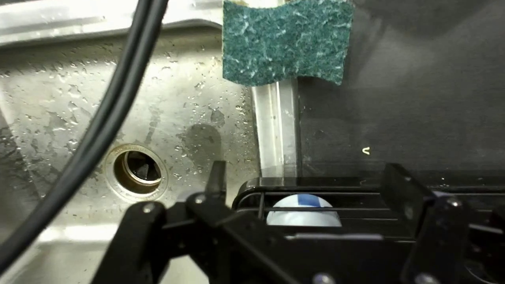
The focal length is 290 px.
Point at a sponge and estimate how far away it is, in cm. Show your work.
Position in the image: (285, 41)
Edges: (222, 43), (348, 43)
Apparent span = 348 − 222 = 126 px
True span ≈ 10.6 cm
Distance from the camera = focal length × true span ÷ apparent span = 290 × 10.6 ÷ 126 = 24.4 cm
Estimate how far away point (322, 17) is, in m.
0.236
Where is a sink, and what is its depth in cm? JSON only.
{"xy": [189, 106], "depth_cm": 45.3}
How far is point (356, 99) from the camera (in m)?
0.293
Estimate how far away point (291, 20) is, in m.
0.238
